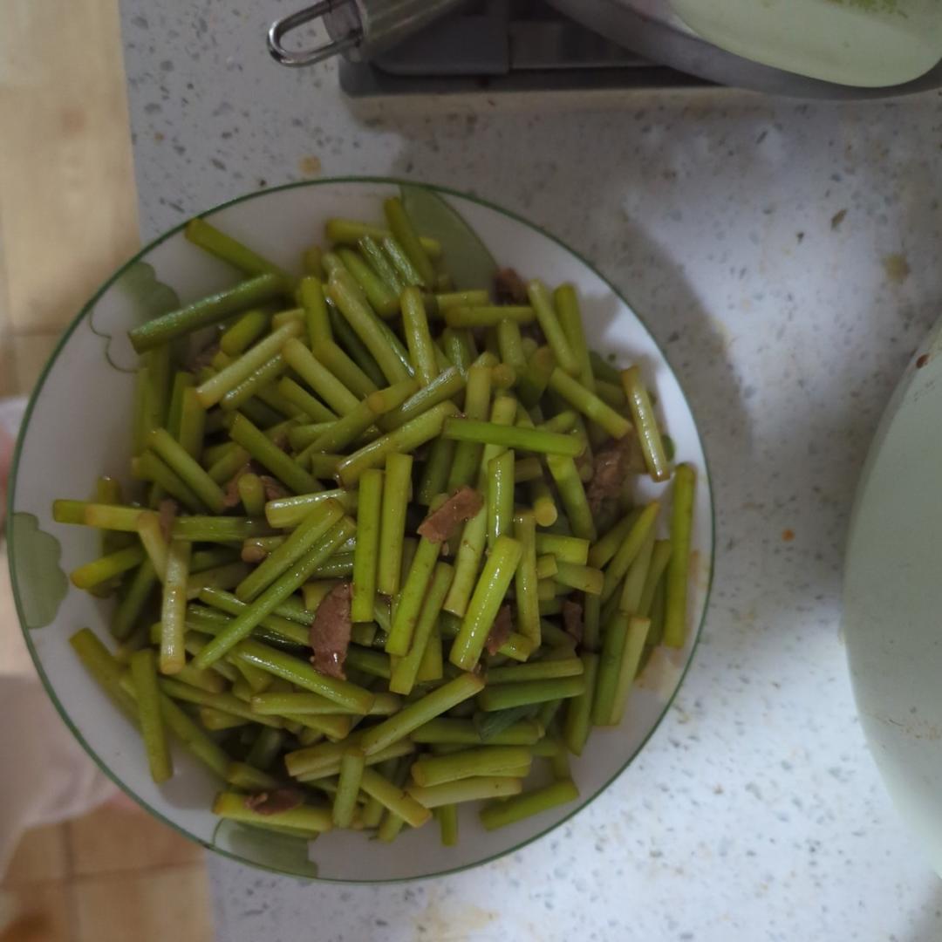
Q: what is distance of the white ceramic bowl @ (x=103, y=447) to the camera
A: About 42 centimeters.
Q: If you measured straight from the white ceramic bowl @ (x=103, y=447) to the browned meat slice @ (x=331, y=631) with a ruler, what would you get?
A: About 10 centimeters.
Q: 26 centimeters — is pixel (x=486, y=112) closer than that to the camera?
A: Nope.
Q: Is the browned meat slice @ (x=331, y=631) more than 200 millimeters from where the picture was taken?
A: Yep.
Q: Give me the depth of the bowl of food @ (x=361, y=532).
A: About 40 centimeters.
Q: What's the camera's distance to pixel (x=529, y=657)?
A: About 42 centimeters.
